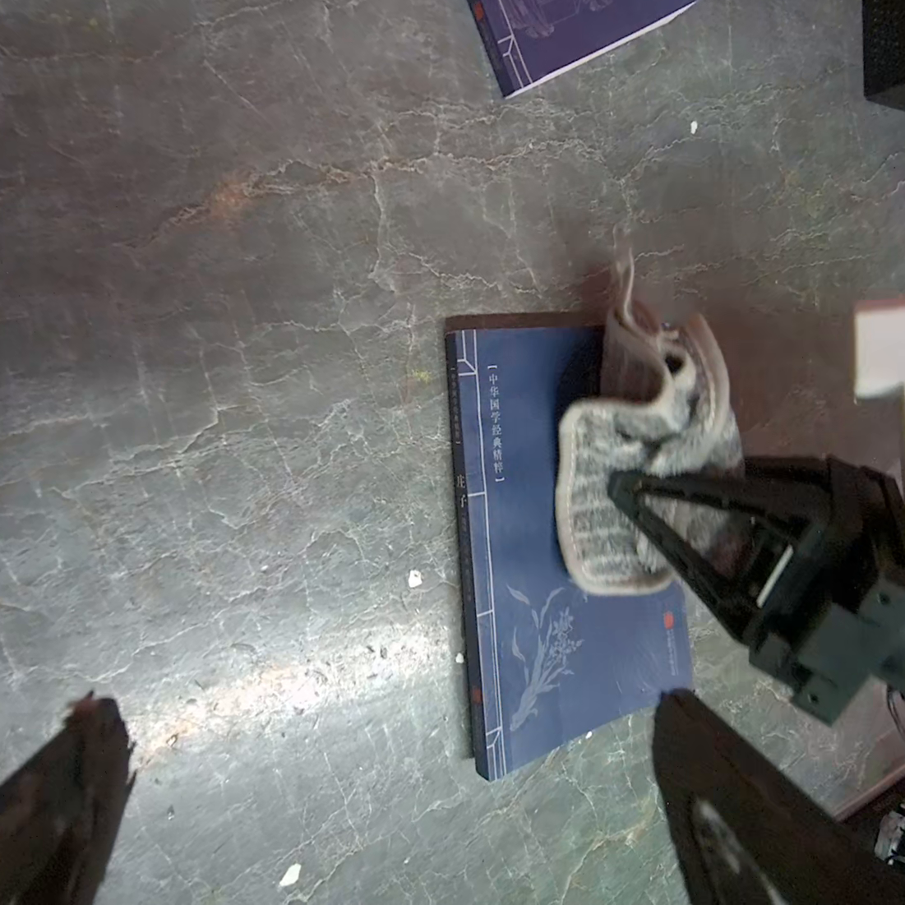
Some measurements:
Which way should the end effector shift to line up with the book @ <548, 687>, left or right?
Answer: Right.
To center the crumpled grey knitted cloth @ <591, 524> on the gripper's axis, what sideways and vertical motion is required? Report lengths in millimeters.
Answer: Right by 95 mm / down by 76 mm.
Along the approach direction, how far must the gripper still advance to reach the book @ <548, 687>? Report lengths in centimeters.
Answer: 11.6 cm.
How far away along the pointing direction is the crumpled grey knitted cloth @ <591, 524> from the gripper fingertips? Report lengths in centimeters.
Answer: 14.9 cm.
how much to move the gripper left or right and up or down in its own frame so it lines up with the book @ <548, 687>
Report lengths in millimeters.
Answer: Right by 74 mm / down by 140 mm.
